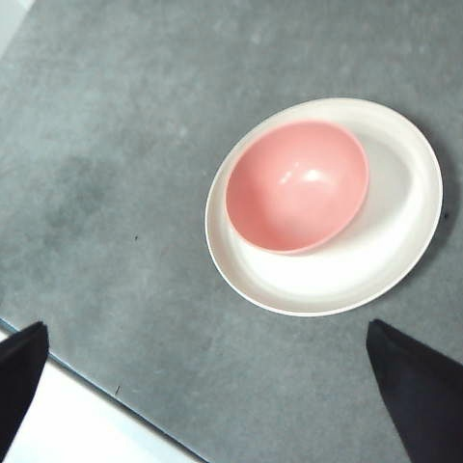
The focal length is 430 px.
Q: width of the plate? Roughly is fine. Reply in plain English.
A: 8 inches
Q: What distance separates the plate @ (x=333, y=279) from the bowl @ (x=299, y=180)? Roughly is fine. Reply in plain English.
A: About 4 inches apart.
